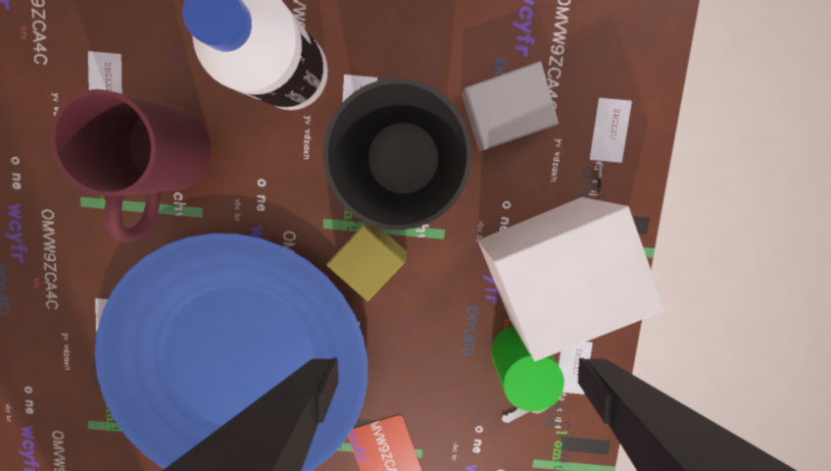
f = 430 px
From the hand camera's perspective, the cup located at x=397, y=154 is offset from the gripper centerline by 72mm up.
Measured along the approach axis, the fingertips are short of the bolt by 224mm.
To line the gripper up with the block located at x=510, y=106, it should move 51mm to the right and 107mm up.
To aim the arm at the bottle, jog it 105mm to the left and 129mm up.
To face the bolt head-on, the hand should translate 130mm to the right and 54mm up.
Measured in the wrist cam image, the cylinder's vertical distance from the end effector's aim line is 88mm down.
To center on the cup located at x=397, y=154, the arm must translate left.
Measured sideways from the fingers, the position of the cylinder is 64mm to the right.
